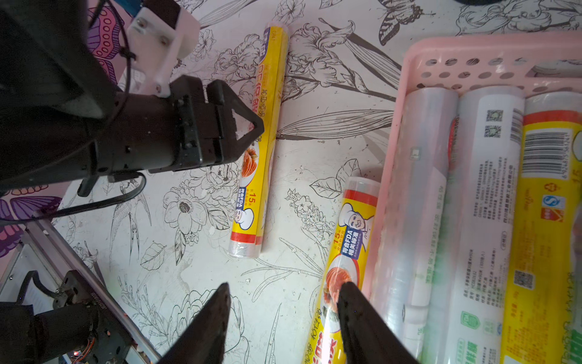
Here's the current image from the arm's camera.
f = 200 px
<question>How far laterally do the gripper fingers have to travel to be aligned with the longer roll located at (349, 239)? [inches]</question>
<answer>Right: 2.5 inches</answer>
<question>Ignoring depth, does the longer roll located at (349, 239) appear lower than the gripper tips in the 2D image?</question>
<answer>No</answer>
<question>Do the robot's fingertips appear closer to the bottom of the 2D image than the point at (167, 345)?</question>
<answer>No</answer>
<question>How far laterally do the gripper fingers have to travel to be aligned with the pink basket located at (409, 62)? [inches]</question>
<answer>Right: 4.1 inches</answer>
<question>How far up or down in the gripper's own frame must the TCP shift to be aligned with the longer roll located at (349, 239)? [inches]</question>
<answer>Down: 2.2 inches</answer>
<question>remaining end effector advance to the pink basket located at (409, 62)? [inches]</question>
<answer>5.4 inches</answer>
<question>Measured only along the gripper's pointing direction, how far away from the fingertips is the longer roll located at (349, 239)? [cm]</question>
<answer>9.7 centimeters</answer>
